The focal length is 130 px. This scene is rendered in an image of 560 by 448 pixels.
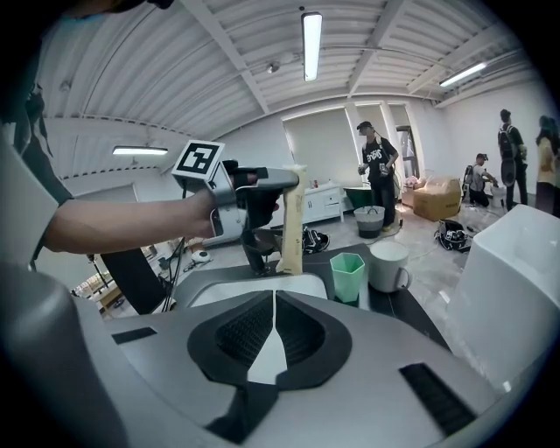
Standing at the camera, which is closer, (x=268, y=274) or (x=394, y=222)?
(x=268, y=274)

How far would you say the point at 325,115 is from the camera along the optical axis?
8.088 ft

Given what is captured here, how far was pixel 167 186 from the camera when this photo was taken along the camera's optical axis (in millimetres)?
3374

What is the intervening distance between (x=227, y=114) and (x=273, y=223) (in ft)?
8.877

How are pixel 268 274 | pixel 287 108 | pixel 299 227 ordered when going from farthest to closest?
pixel 287 108 → pixel 268 274 → pixel 299 227

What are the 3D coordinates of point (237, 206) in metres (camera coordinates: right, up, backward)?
(-0.062, 0.029, -0.197)

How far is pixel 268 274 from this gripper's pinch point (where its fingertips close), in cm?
36.1

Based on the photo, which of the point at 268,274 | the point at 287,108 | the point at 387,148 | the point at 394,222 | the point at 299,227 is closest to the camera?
the point at 299,227

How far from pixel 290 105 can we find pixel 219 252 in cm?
361.3

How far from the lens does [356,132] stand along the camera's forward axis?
95.76 inches

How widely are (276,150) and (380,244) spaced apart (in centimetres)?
308.7

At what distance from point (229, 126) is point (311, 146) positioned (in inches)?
77.17

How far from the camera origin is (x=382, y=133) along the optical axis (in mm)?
2354

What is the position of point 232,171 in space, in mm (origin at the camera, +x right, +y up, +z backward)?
(-66, 77, -179)

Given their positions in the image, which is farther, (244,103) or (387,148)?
(244,103)

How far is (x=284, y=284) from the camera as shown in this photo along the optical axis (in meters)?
0.400

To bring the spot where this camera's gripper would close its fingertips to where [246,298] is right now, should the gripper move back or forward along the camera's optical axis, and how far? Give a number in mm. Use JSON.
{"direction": "back", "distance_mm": 22}

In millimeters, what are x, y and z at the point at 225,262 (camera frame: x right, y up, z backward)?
(-971, -703, -2309)

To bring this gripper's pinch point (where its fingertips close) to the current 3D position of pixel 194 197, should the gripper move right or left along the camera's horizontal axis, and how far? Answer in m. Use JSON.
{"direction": "left", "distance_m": 0.113}

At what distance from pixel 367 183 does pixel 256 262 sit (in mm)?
3350

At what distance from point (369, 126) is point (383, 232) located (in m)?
1.565

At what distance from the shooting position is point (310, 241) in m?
1.742

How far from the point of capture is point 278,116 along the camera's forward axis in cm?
254.7

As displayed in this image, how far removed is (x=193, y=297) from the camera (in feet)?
1.317

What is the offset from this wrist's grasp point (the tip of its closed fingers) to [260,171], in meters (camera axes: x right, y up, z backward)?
(-0.019, 0.132, -0.082)

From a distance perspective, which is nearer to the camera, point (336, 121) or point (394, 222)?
point (394, 222)

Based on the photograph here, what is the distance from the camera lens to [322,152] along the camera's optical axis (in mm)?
2739
